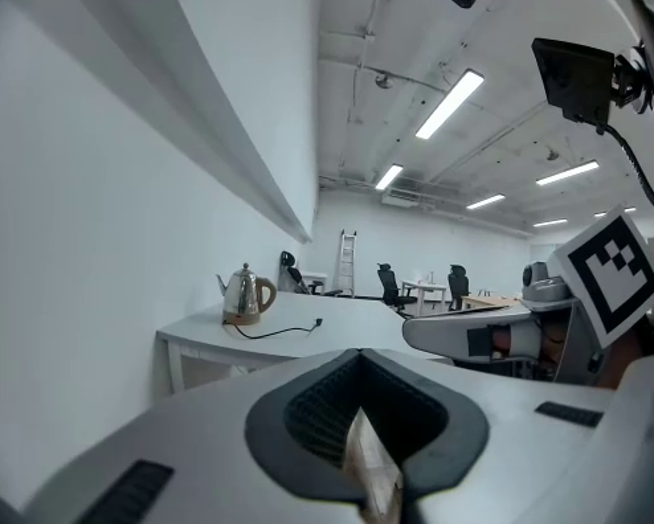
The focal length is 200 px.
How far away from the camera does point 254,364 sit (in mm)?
565

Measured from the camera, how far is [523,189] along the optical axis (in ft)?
11.566

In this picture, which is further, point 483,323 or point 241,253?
point 241,253

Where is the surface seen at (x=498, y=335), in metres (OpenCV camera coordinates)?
(0.119, 0.054, 0.107)

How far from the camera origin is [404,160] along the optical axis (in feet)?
12.218

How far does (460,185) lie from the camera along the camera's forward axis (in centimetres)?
434.8

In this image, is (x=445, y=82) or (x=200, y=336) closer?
(x=200, y=336)

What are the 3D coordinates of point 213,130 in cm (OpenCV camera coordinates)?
(-46.9, -51.7, 67.6)

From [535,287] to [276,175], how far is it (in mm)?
1298

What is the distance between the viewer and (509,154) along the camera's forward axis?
2.595 m

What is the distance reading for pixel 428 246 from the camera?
5.132 metres

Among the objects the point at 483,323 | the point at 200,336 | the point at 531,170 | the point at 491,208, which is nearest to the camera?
the point at 483,323

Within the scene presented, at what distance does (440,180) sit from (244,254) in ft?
15.656

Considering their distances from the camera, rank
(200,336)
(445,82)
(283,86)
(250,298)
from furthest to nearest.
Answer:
(445,82) → (283,86) → (250,298) → (200,336)

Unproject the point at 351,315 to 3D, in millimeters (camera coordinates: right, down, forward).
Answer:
(133, 302, 1096)

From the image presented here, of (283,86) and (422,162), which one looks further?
(422,162)

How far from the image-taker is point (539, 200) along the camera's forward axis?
371.5cm

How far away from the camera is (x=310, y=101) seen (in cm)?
181.3

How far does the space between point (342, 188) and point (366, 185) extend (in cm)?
90.7

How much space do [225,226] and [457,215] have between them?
5759mm

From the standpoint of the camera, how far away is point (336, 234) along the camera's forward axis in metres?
5.318

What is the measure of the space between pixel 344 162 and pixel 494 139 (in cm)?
294.4

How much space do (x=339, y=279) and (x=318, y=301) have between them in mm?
3848
